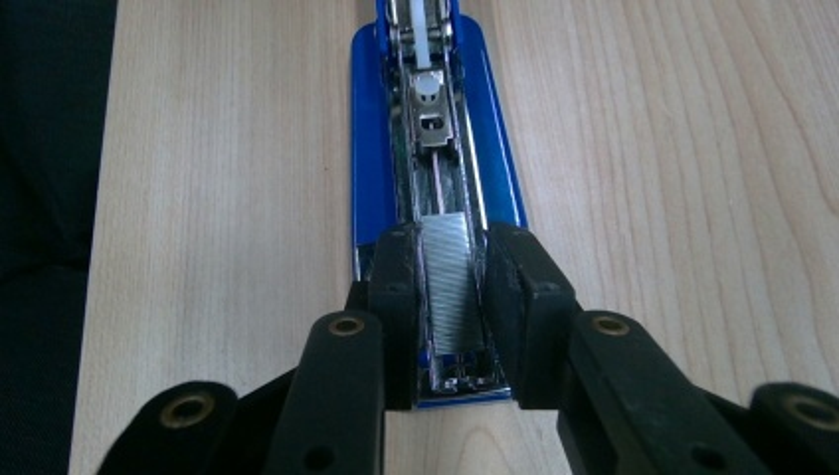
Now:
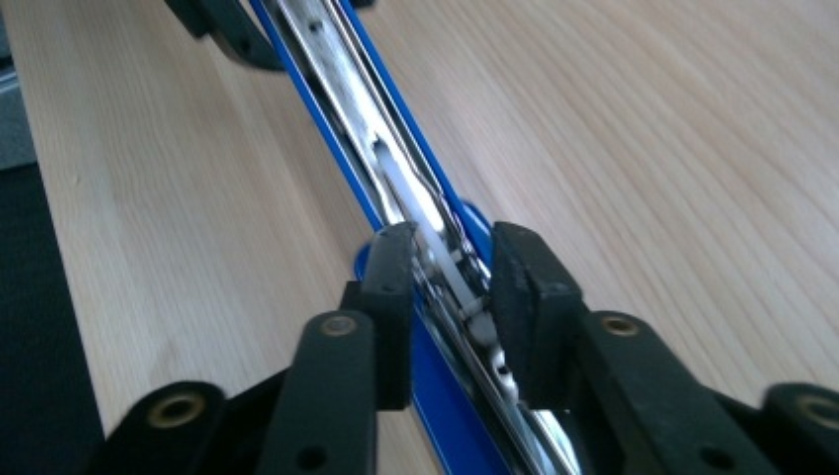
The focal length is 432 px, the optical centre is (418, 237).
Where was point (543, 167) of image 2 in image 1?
[564, 34]
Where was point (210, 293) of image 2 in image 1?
[229, 31]
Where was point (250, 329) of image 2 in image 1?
[249, 70]
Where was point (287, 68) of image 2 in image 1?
moved
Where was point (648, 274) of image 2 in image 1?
[614, 158]
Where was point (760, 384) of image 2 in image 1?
[667, 285]
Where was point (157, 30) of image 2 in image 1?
out of view
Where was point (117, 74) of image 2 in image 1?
out of view
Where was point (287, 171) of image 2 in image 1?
out of view
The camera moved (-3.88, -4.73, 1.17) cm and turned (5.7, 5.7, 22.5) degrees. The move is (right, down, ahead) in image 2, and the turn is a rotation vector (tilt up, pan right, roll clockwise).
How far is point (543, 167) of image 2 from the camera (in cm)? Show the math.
Same point in image 1: (564, 34)
Lens distortion: small
Without the rotation = (564, 34) rotated by (-5.7, -5.7, -22.5) degrees = (439, 57)
Shift in y = 57 - 167 = -110 px
Pixels from centre = 57 - 237 = -180 px
Depth = (focal length × move down - pixels from centre × move ahead) / shift = (432 × (-4.73) - (-180) × 1.17) / (-110) = (-2043.36 - (-210.6)) / (-110) = -1832.76 / (-110) = 16.7 cm
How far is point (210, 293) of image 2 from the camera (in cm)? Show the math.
Same point in image 1: (229, 31)
Lens distortion: small
Without the rotation = (229, 31) rotated by (-5.7, -5.7, -22.5) degrees = (124, 167)
Shift in y = 167 - 293 = -126 px
Pixels from centre = 167 - 237 = -70 px
Depth = (focal length × move down - pixels from centre × move ahead) / shift = (432 × (-4.73) - (-70) × 1.17) / (-126) = (-2043.36 - (-81.9)) / (-126) = -1961.46 / (-126) = 15.6 cm
